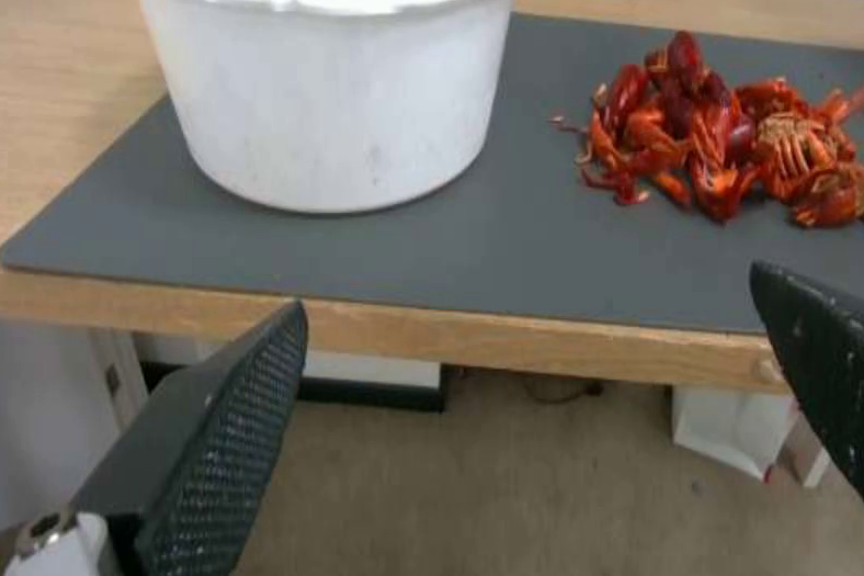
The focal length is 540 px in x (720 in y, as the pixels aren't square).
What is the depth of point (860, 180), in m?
0.33
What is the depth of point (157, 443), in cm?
7.3
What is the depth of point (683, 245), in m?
0.30
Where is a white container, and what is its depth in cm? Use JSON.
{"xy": [329, 26], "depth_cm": 22.1}
